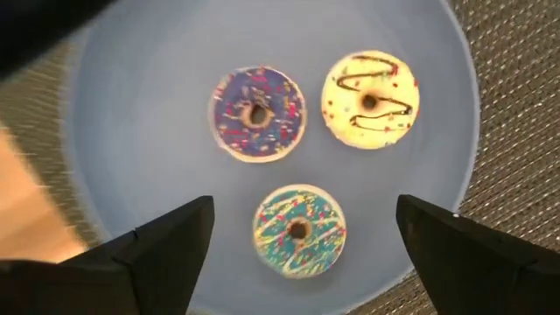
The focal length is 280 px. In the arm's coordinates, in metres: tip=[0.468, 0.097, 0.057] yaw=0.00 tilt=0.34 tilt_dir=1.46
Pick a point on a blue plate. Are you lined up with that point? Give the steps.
Blue plate: pixel (131, 131)
Going straight down, the gripper lands at: (298, 196)
Error right in the image ≈ -0.090 m
Error up in the image ≈ 0.035 m
Image right, in the arm's axes = (cos(yaw), sin(yaw)) = (cos(0.00), sin(0.00)) = (1.000, 0.000)
Image up, in the arm's axes = (-sin(yaw), cos(yaw)) = (0.000, 1.000)
Move = error right * image right + error up * image up = -0.090 * (1.000, 0.000) + 0.035 * (0.000, 1.000) = (-0.090, 0.035) m
Target = tip + move = (0.468, 0.097) + (-0.090, 0.035) = (0.378, 0.132) m
Distance to move = sqrt((-0.090)^2 + 0.035^2) = 0.097 m
Lined up (within 0.02 m)? 0.097 >= 0.02, so no
